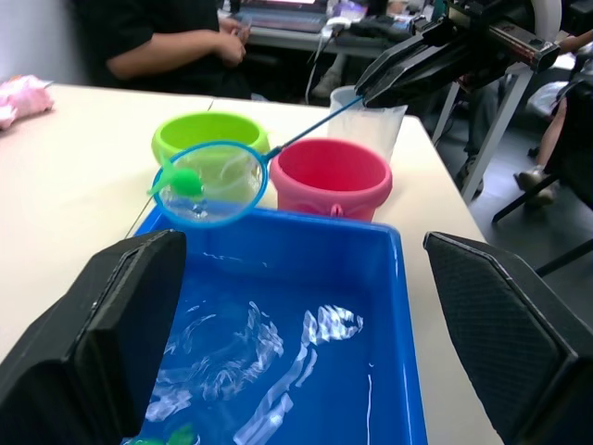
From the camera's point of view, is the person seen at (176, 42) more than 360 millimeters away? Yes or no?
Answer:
yes
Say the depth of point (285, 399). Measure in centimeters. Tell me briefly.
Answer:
Point (285, 399) is at a depth of 22.1 centimeters.
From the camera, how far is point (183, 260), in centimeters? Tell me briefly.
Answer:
Point (183, 260) appears at a camera distance of 10.1 centimeters.
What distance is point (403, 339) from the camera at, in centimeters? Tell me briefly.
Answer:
The camera sees point (403, 339) at a depth of 19.3 centimeters.
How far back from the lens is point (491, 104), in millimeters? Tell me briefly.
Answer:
Relative to the camera, point (491, 104) sits at a depth of 1492 millimeters.
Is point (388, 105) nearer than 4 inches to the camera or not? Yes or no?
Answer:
no
